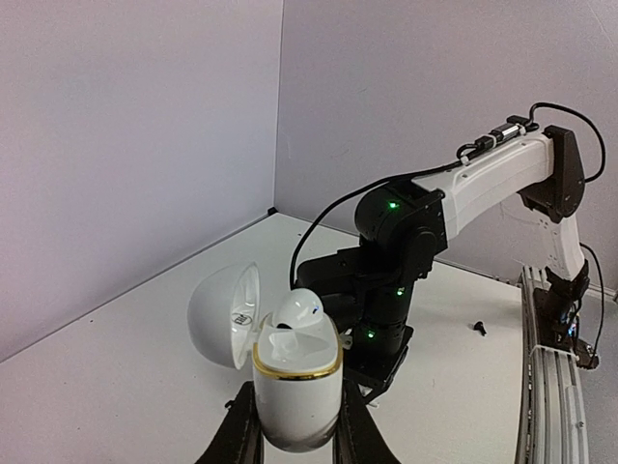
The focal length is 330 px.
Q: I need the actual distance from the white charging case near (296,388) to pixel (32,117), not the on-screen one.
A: Around 52 cm
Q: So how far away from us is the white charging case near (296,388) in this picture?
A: Around 7 cm
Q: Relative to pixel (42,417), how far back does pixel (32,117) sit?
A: Around 5 cm
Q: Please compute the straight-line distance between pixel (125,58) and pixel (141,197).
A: Around 26 cm
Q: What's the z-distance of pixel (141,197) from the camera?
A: Around 59 cm
